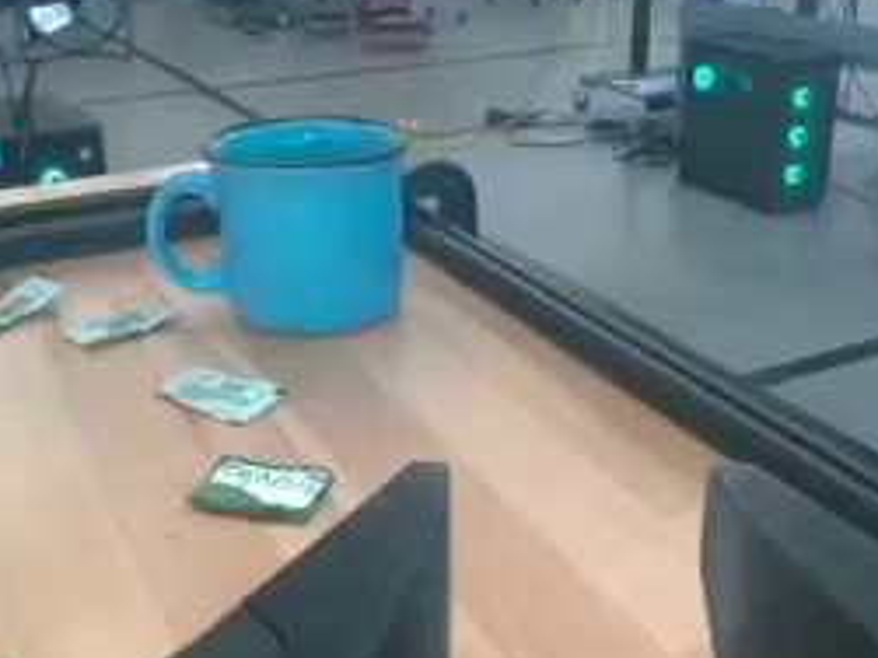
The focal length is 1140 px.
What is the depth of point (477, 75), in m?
4.432
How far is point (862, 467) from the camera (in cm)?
44.4
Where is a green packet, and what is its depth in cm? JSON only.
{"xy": [257, 491], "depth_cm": 46.5}
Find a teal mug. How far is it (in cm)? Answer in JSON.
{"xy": [299, 183], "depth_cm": 58.5}
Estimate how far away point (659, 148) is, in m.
4.082
